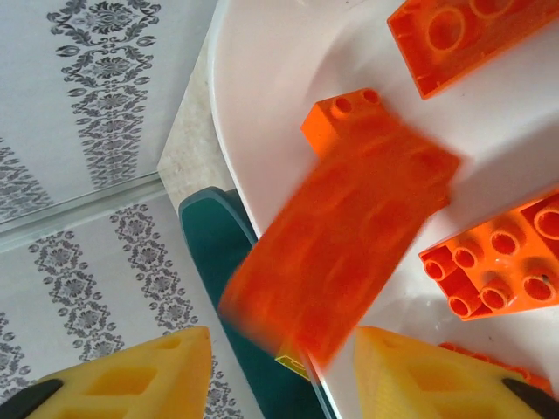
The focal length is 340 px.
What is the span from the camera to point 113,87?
30.9 cm

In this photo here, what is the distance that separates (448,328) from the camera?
0.558 feet

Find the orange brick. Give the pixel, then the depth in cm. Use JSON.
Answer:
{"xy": [341, 244], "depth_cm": 11.9}

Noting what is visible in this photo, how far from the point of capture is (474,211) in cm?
13.6

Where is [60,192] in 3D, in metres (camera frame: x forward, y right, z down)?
(0.524, -0.337, -0.032)

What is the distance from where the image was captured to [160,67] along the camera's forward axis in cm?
30.7

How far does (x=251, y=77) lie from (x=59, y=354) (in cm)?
62.5

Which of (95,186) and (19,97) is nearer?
(19,97)

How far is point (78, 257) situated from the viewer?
0.601 metres

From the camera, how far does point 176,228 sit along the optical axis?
68.1cm

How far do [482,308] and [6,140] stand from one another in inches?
15.60

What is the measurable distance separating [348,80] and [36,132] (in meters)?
0.315

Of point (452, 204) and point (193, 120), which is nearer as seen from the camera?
point (452, 204)

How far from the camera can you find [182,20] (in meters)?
0.256

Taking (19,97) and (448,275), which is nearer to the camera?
(448,275)

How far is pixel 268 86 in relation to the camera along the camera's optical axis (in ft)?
0.494

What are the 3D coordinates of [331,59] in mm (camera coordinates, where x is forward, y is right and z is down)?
(153, 23, -69)

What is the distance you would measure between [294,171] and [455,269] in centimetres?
8.2
